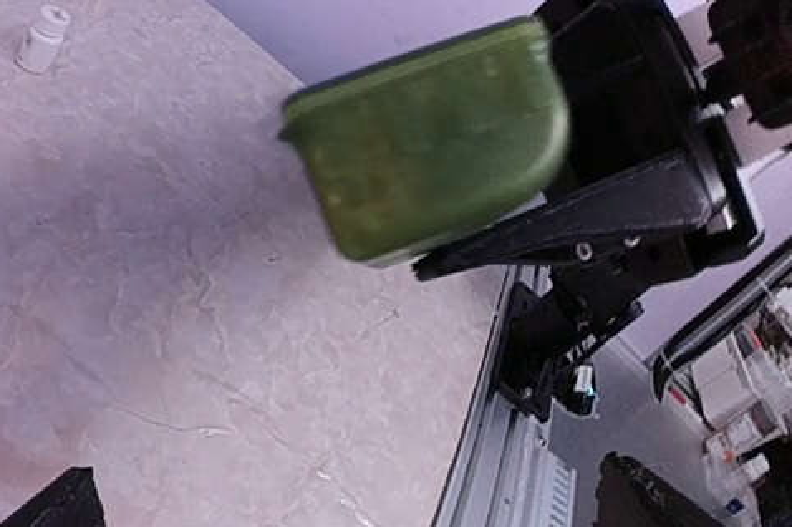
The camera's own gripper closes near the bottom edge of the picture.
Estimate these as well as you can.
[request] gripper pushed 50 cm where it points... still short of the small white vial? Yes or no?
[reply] No
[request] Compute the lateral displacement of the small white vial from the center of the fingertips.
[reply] 23.4 cm left
